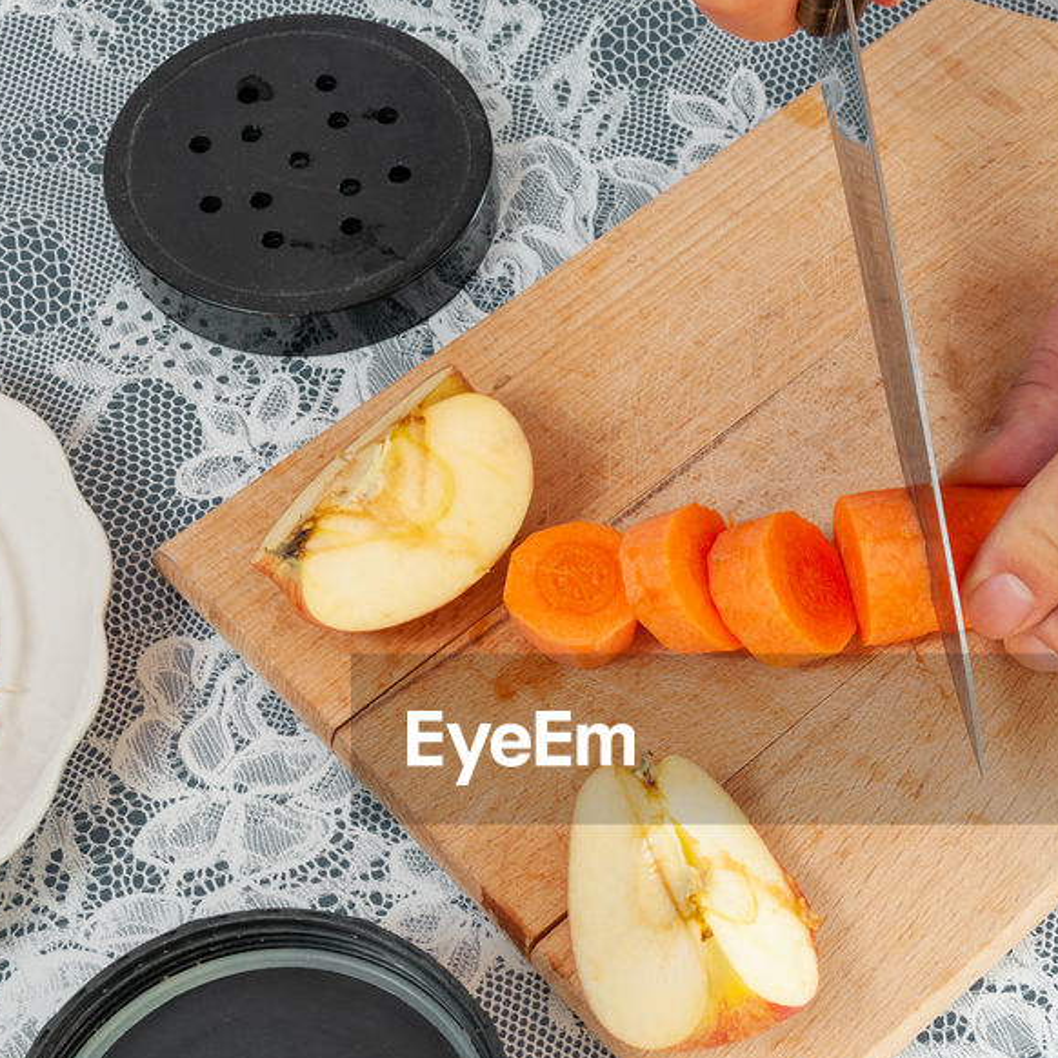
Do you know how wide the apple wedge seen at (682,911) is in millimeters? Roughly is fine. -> 42 millimetres
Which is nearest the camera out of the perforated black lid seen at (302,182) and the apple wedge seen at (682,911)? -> the apple wedge
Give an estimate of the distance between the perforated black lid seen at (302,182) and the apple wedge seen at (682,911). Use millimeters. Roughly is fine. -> 201 millimetres
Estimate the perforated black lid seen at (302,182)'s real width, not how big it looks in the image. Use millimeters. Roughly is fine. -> 75 millimetres
